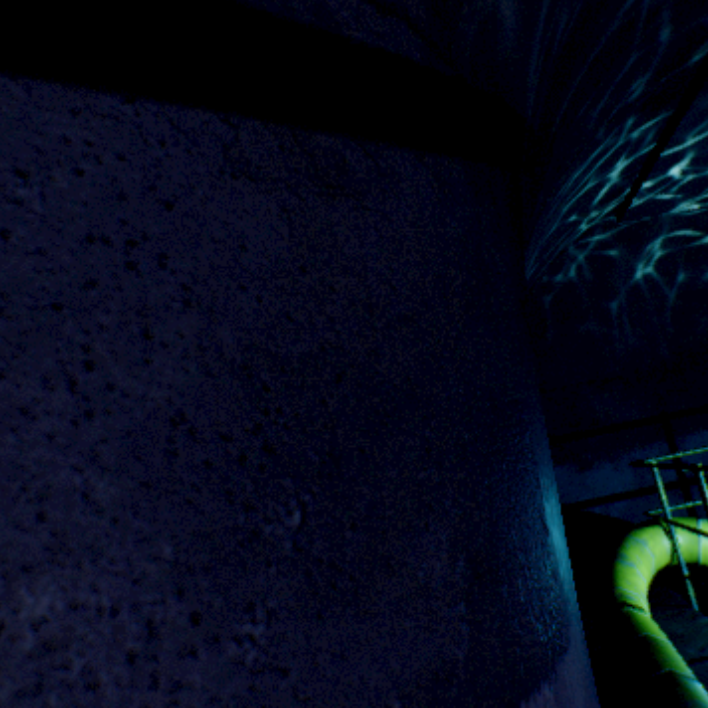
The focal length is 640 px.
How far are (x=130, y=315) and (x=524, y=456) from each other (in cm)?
67

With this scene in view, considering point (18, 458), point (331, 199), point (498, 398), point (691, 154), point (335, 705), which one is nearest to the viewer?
point (18, 458)

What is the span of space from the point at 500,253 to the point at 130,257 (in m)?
0.68

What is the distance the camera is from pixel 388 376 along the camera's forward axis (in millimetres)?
748

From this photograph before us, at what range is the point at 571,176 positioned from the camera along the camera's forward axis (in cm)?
434

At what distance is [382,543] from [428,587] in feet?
0.26

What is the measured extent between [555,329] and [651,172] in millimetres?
3021

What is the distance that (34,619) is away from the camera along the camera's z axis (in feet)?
1.70

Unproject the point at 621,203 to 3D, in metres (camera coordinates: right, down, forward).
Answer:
(2.89, -1.62, 6.38)

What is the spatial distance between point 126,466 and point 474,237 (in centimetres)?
63

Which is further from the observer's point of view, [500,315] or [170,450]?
[500,315]

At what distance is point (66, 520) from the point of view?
53cm

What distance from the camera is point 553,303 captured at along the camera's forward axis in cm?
787

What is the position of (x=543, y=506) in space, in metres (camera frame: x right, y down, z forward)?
(0.31, 0.24, 1.05)

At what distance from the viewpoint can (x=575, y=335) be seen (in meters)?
8.08

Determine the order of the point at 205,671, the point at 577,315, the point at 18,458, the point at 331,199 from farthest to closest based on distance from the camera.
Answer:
the point at 577,315 > the point at 331,199 > the point at 205,671 > the point at 18,458

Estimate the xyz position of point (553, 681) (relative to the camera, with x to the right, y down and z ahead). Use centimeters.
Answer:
(29, 45, 94)

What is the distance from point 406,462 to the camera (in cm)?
74

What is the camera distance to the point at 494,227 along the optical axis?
3.49 feet

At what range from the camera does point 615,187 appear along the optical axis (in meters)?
5.74

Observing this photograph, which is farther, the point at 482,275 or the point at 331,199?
the point at 482,275

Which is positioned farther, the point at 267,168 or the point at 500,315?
the point at 500,315

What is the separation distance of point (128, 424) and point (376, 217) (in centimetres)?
37
